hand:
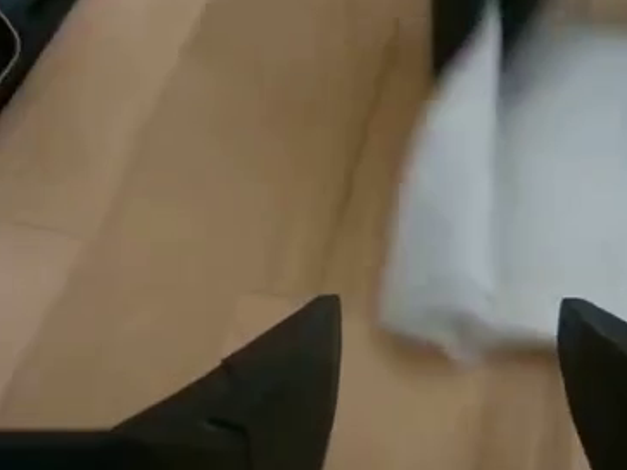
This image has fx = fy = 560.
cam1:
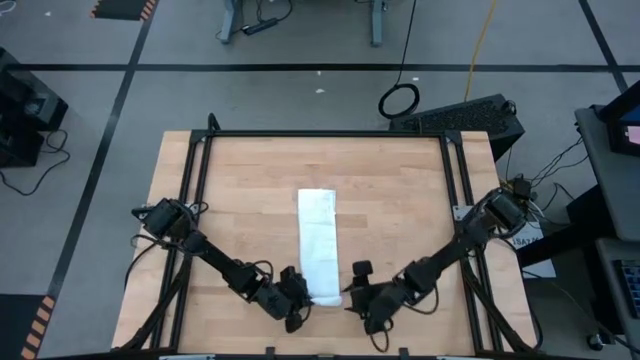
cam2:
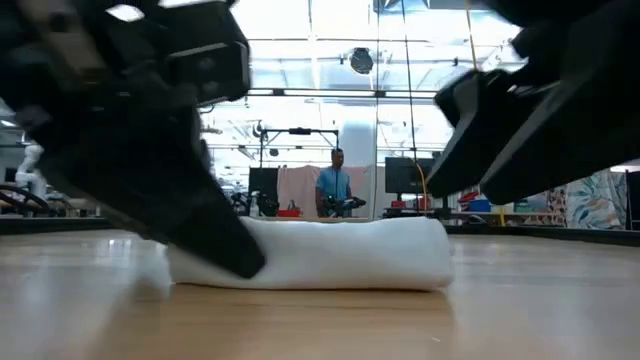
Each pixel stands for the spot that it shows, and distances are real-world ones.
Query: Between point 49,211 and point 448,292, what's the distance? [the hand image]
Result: A straight line from point 49,211 to point 448,292 would be 11.6 cm long.
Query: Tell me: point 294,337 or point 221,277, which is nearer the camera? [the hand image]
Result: Out of point 294,337 and point 221,277, closest to the camera is point 294,337.
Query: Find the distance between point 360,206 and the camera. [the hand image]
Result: The range from the camera to point 360,206 is 16.7 cm.
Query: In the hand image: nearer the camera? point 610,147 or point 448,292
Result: Of the two, point 610,147 and point 448,292, the one nearest the camera is point 448,292.
